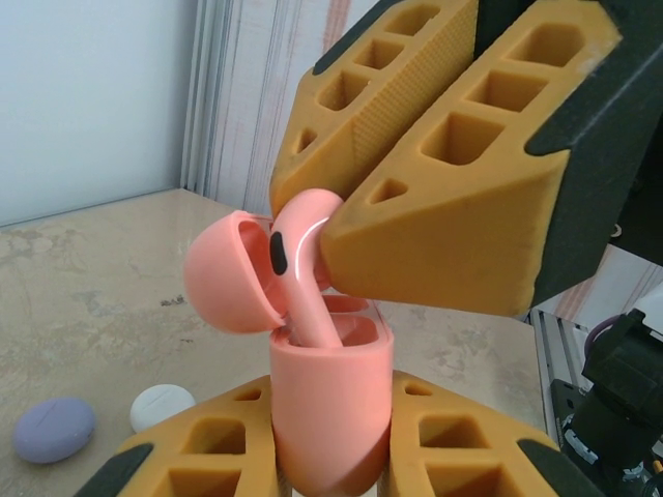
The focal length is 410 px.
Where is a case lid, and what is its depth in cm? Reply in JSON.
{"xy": [230, 274], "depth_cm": 6.1}
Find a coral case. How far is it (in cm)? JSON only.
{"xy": [332, 388], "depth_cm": 6.0}
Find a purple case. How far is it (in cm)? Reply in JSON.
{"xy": [52, 431], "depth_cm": 28.0}
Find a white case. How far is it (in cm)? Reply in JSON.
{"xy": [161, 407], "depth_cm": 31.8}
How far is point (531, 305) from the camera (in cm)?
7.7
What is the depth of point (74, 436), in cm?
28.2
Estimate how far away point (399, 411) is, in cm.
7.0
